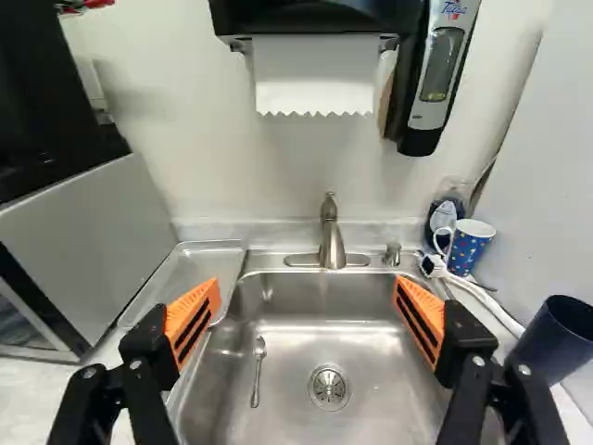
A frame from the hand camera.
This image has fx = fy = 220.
Of the faucet at [333, 240] and the tray at [200, 271], the one nearer the lens is the faucet.
Of the point at [208, 235] and the spoon at [258, 371], the one nearer the lens is the spoon at [258, 371].
Of the patterned mug at [470, 249] and the sink at [278, 349], the one nearer the lens is the patterned mug.
Of the point at [108, 419] and the point at [343, 24], the one nearer the lens is the point at [108, 419].
Of the point at [90, 330] and the point at [227, 135], the one nearer the lens is the point at [90, 330].
